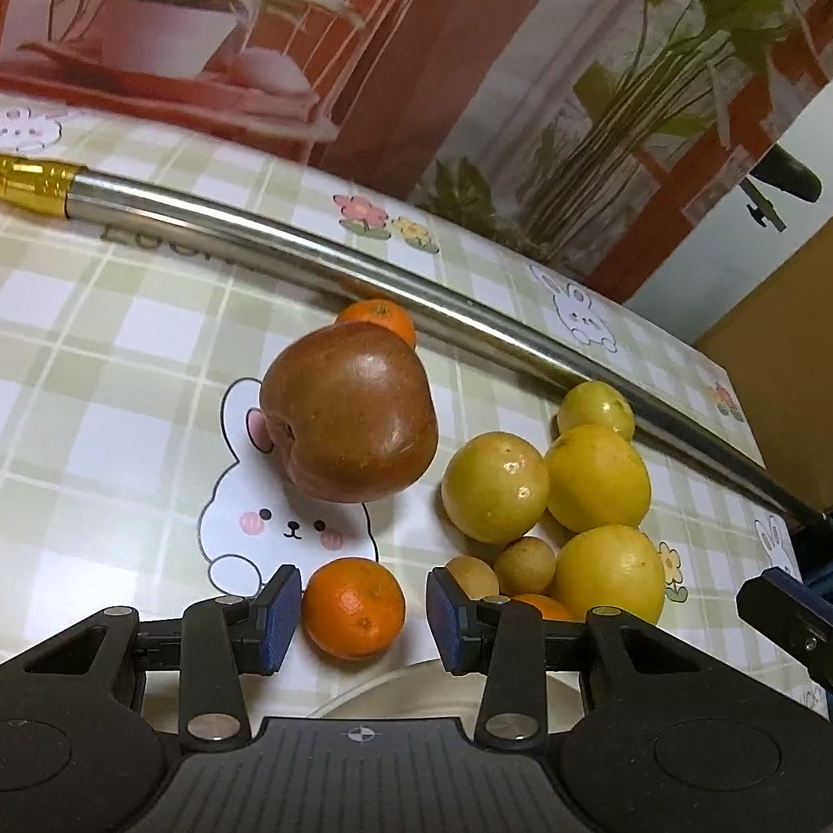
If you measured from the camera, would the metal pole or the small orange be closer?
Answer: the small orange
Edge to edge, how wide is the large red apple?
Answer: 6.0 centimetres
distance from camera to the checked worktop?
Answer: 15.9 centimetres
